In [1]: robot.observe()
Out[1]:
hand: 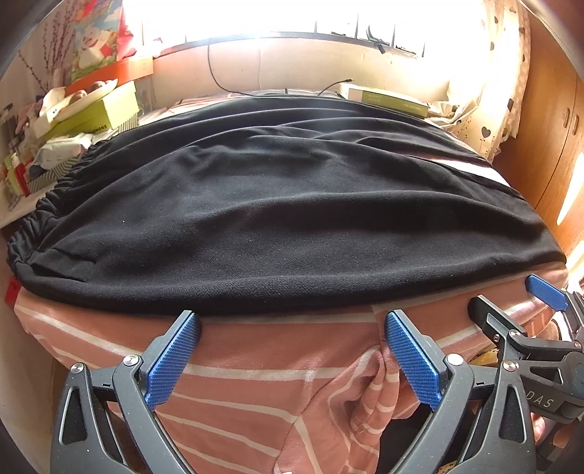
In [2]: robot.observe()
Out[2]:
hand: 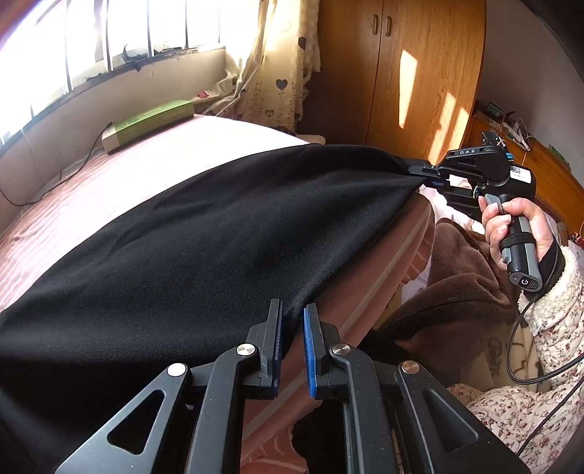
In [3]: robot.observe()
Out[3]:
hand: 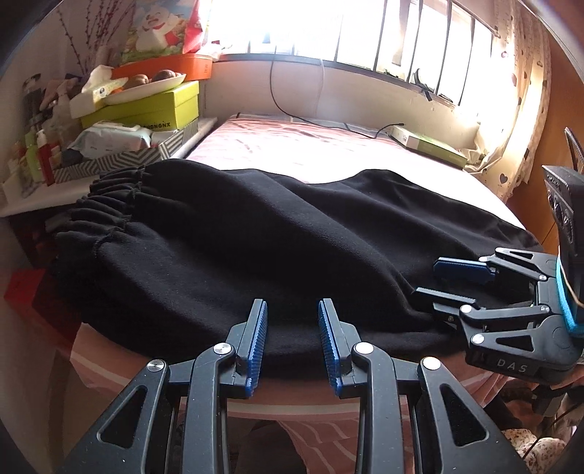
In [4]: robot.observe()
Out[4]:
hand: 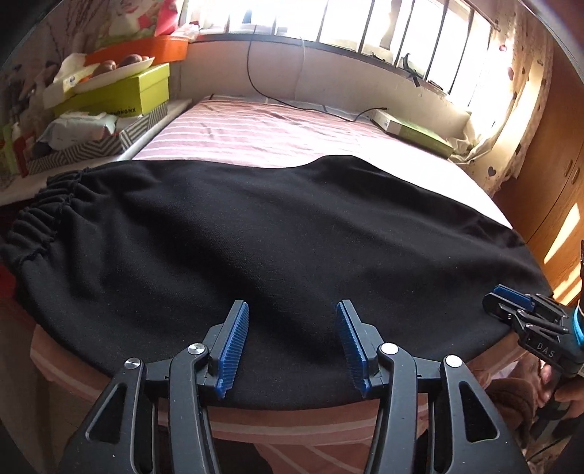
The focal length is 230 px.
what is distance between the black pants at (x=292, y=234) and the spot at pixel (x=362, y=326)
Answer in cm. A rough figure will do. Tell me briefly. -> About 9 cm apart.
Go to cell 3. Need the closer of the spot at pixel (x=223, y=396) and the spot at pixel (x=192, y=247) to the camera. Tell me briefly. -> It looks like the spot at pixel (x=223, y=396) is nearer.
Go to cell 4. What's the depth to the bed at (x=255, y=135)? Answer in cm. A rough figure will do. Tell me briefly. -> The camera is 33 cm from the bed at (x=255, y=135).
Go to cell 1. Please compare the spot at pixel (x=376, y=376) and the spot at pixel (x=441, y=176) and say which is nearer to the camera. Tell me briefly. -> I'd say the spot at pixel (x=376, y=376).
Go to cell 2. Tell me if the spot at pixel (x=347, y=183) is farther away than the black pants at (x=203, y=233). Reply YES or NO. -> YES
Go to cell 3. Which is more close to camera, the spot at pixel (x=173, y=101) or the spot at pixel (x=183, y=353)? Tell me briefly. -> Looks like the spot at pixel (x=183, y=353).
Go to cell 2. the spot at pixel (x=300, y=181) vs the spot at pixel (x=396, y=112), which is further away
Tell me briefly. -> Probably the spot at pixel (x=396, y=112).
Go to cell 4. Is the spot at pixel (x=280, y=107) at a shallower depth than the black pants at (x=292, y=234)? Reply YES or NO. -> NO
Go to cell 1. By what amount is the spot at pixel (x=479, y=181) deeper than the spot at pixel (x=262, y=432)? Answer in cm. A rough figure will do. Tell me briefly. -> by 15 cm
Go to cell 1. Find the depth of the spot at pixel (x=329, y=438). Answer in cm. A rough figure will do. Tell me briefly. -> Its depth is about 8 cm.
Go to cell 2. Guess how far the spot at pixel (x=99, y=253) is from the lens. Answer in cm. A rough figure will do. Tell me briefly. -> The depth is 15 cm.
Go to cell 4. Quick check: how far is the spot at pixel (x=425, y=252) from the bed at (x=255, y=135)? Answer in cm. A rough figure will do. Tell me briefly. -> I'd say 30 cm.
